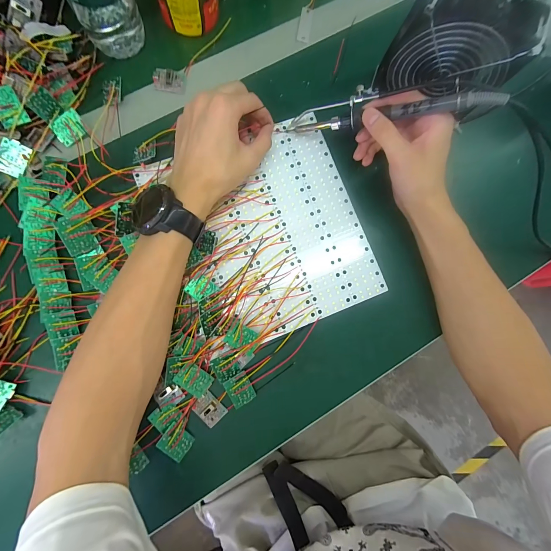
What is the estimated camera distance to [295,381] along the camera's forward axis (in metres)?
0.326

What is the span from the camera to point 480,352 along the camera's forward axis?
303 millimetres

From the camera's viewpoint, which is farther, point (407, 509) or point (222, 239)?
point (407, 509)

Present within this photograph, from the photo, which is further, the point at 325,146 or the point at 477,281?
the point at 325,146

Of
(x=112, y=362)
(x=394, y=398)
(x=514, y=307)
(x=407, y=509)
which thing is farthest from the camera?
(x=394, y=398)

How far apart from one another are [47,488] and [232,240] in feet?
0.857

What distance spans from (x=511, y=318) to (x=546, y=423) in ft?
0.347

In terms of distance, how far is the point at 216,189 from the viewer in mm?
277

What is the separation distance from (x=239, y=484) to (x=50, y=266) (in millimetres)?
403

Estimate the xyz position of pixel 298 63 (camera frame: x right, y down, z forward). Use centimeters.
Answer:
(2.9, -26.9, 35.6)

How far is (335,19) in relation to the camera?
0.369 metres

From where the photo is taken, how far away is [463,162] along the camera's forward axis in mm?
431

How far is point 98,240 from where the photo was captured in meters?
0.306

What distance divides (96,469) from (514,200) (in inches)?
21.97

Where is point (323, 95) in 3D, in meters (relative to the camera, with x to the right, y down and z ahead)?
(0.061, -0.229, 0.357)

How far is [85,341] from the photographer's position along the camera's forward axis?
236 mm

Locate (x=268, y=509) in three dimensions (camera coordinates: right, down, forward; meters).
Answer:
(-0.010, 0.337, 0.406)

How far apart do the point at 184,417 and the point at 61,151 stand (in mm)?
327

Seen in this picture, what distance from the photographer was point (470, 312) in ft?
0.999

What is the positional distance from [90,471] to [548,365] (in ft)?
1.403

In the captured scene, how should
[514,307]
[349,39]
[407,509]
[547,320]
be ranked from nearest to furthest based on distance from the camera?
1. [514,307]
2. [349,39]
3. [407,509]
4. [547,320]

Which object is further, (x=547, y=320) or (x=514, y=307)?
(x=547, y=320)

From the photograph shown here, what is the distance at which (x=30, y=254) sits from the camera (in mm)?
290
